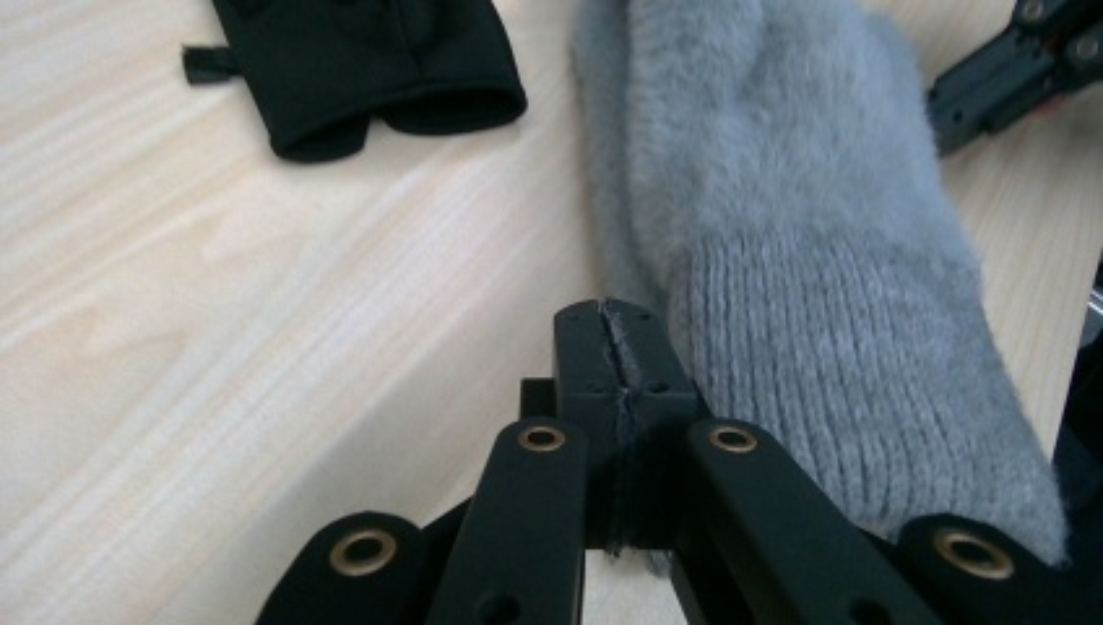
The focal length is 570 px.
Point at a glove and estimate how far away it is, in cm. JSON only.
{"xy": [342, 61], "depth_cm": 17.7}
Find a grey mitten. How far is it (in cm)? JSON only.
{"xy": [779, 227], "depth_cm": 15.3}
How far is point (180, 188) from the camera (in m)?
0.167
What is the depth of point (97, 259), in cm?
15.4
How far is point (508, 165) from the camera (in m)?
0.195
